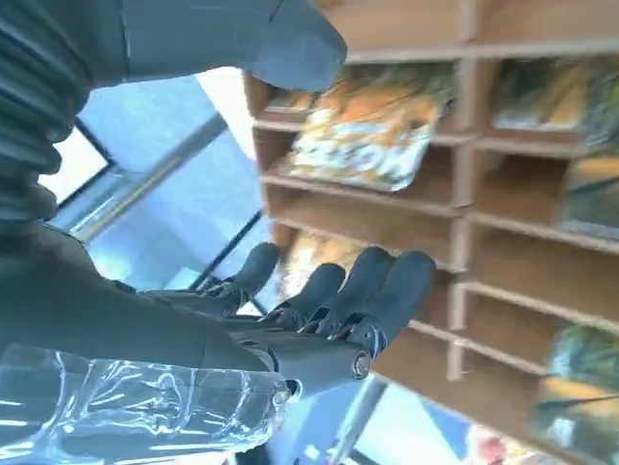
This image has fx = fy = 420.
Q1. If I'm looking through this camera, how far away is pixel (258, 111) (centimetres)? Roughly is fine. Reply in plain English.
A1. Seen from the camera, pixel (258, 111) lies at a depth of 19 cm.

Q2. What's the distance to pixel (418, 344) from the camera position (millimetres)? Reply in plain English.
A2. Looking through the camera, pixel (418, 344) is about 187 mm away.

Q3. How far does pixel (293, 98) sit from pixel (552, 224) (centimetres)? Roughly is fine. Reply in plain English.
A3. The distance of pixel (552, 224) from pixel (293, 98) is about 12 cm.

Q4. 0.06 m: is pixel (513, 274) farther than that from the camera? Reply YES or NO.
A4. YES

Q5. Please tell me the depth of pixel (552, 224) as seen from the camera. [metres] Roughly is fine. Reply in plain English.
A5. From the lens, pixel (552, 224) is about 0.12 m away.

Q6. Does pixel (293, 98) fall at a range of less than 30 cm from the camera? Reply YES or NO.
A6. YES

